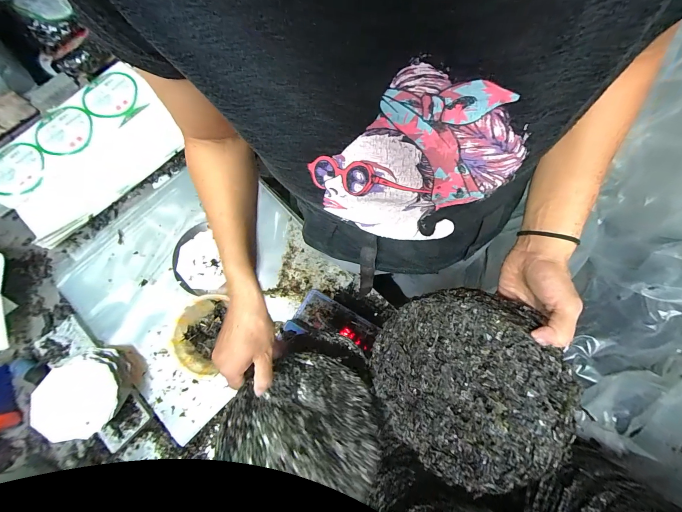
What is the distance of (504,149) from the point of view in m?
0.202

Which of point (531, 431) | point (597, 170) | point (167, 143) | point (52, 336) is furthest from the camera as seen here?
point (167, 143)

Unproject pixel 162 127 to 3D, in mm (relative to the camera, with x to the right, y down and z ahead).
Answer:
(-624, -449, 1021)

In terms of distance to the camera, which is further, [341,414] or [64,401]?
[64,401]

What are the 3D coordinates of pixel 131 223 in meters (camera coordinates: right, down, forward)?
(-0.588, -0.090, 0.817)

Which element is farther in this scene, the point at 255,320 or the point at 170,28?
the point at 255,320

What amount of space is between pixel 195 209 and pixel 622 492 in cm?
106.5

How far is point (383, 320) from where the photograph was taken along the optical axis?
2.384 feet

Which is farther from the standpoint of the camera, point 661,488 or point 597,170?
point 661,488

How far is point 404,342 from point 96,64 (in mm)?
1230

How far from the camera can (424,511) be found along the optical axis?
41.1 centimetres

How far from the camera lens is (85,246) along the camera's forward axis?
80.4cm

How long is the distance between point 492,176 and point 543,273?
5.63 inches

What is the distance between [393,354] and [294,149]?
0.281 metres

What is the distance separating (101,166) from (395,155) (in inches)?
42.54

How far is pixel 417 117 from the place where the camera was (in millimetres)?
191

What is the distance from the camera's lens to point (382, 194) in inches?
9.63

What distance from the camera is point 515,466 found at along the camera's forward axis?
274 millimetres

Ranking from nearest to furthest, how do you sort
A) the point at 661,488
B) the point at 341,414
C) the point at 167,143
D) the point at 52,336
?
the point at 341,414, the point at 661,488, the point at 52,336, the point at 167,143

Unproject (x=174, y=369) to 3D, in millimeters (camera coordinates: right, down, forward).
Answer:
(-397, 271, 696)

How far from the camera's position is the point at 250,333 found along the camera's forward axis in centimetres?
33.4

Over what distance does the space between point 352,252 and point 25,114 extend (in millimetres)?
1204

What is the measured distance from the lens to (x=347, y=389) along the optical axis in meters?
0.404
